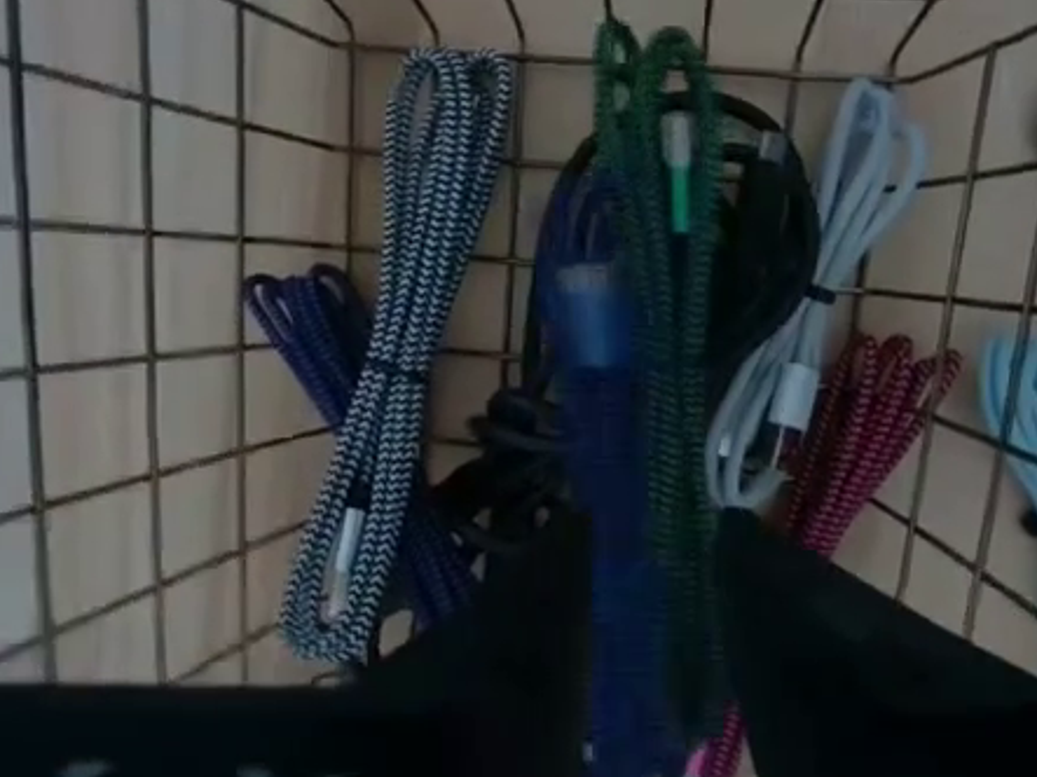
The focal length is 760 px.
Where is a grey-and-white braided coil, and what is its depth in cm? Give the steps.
Location: (443, 150)
Edges: (333, 661), (460, 51)
Span in the image = √((460 - 333)² + (661 - 51)²) = 623 px
True span ≈ 16.6 cm
Depth = focal length · true span / span in the image = 760 · 16.6 / 623 = 20.3 cm
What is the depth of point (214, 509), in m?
0.249
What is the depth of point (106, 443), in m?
0.248
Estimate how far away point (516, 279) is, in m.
0.226
